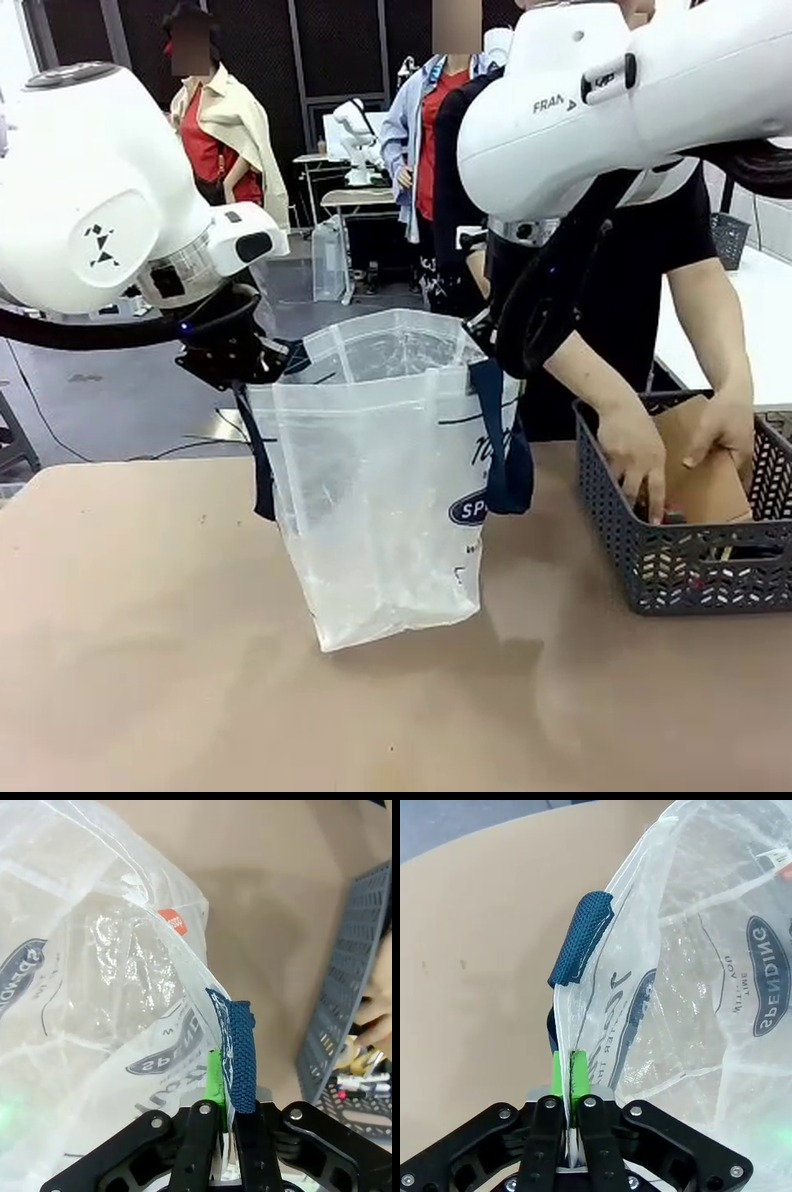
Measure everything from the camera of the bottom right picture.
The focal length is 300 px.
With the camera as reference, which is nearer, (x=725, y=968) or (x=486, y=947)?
(x=725, y=968)

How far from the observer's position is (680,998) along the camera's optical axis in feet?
1.181

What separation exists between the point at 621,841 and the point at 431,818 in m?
1.322

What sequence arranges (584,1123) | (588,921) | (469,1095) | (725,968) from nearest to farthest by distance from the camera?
(584,1123) → (588,921) → (725,968) → (469,1095)

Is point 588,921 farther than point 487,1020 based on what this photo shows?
No

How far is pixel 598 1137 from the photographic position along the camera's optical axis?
0.291 feet

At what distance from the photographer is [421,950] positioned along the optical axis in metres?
0.361

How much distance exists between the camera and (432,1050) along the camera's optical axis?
1.199ft

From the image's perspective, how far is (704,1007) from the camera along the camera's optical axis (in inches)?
13.82

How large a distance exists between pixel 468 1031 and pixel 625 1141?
327 mm

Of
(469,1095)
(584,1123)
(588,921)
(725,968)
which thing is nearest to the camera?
(584,1123)

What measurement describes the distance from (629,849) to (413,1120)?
1.718ft

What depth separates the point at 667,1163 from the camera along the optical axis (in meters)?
0.089

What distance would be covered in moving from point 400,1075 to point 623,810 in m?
0.525

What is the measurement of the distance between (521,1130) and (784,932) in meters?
0.281

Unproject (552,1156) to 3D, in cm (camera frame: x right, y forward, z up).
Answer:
(-1.2, 7.9, -4.8)

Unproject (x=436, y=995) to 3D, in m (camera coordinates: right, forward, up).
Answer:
(-0.218, 0.365, 0.001)

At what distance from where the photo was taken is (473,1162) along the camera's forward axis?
8.3cm

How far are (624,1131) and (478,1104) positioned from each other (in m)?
0.343

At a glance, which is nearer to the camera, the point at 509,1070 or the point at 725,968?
the point at 725,968

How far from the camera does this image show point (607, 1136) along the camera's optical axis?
0.088m

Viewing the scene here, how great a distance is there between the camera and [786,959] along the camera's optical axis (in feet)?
0.855

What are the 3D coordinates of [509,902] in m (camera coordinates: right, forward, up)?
(-0.116, 0.377, 0.128)
